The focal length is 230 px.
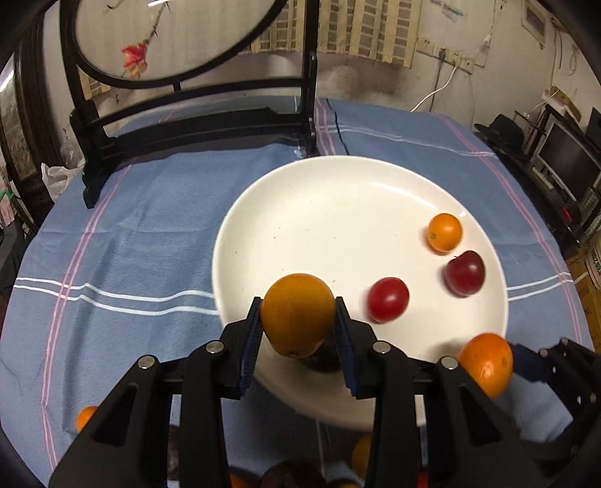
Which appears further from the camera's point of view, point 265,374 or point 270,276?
point 270,276

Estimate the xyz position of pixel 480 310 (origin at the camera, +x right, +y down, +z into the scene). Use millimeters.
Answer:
(164, 56, 152)

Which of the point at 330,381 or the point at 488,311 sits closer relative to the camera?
the point at 330,381

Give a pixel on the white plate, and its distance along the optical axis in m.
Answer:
(301, 188), 0.225 m

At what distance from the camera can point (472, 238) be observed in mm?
189

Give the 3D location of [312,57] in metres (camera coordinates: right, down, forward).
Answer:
(0.018, -0.221, 0.202)

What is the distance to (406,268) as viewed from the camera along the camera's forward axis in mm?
188

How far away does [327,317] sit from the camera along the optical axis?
100mm

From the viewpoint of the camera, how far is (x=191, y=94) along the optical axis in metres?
0.22

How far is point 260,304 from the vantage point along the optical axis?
0.11 meters

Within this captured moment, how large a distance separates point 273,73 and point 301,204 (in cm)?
83.4

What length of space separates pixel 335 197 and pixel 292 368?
170 millimetres

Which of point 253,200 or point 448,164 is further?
point 448,164

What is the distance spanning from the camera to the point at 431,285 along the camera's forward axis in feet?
0.58

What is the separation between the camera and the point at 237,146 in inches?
12.28

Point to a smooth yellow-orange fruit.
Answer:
(298, 314)

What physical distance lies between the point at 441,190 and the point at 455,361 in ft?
0.70

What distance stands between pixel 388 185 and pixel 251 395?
239mm

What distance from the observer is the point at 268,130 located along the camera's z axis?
28.2 centimetres
